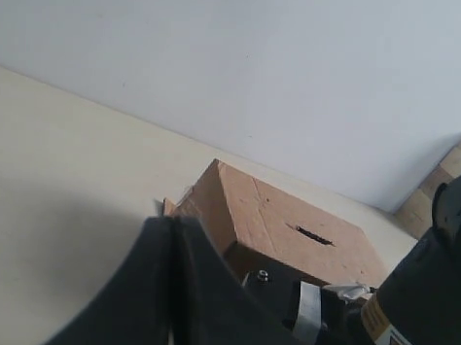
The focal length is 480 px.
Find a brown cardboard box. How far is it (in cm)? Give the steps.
Pixel: (255, 223)
Opposite edges: (184, 197), (364, 283)
Span in pixels = sqrt((364 - 184)**2 + (283 - 197)**2) = 199 px
True span ~ 18.5 cm
Depth = focal length * true span / span in pixels = 480 * 18.5 / 199 = 44.6 cm
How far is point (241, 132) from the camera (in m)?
0.82
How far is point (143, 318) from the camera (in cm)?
7.3
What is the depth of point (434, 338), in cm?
24.1
